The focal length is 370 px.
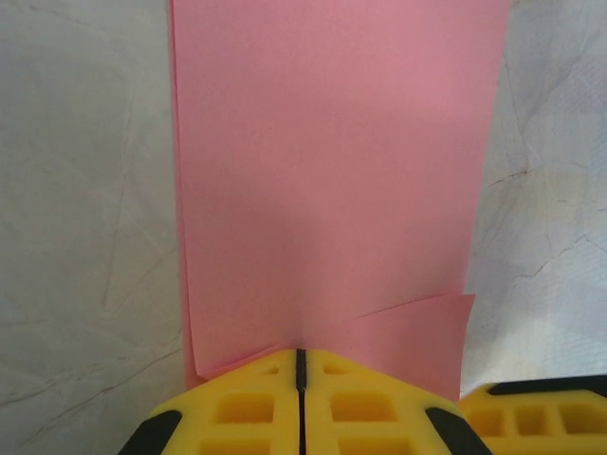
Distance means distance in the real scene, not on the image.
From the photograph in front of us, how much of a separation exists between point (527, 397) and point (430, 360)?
0.100ft

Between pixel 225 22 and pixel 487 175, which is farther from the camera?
pixel 487 175

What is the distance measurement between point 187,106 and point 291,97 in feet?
0.073

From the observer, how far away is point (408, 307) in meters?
0.115

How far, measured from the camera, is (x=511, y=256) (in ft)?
0.490

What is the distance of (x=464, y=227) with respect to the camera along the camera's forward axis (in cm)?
12.4

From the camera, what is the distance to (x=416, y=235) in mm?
110

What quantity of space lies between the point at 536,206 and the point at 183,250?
0.145 m

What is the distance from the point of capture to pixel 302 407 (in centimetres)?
6.4

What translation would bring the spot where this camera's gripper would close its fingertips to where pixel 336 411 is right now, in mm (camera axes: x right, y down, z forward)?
(6, -1, -23)

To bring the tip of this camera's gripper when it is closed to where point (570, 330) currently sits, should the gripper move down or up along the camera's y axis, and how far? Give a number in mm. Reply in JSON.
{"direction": "down", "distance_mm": 23}

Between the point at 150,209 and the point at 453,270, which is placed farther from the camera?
the point at 453,270

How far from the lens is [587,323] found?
0.744ft

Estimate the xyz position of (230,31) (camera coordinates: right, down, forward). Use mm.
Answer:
(-12, -36, 67)

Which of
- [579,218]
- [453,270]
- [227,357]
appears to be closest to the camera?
[227,357]

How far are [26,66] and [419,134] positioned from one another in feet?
0.286

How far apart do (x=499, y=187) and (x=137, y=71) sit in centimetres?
12.2

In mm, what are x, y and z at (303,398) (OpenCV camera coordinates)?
(1, 30, 66)

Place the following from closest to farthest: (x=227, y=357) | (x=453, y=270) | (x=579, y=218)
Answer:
1. (x=227, y=357)
2. (x=453, y=270)
3. (x=579, y=218)

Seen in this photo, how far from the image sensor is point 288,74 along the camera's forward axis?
7.5 centimetres

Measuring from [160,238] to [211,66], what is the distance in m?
0.032

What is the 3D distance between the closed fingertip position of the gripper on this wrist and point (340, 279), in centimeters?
2.5

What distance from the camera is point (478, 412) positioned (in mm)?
109

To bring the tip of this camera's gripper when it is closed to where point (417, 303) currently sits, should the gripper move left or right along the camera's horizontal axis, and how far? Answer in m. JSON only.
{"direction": "right", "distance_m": 0.037}

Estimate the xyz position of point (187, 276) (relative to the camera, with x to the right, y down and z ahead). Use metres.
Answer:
(-0.022, 0.009, 0.072)

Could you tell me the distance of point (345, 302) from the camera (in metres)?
0.099
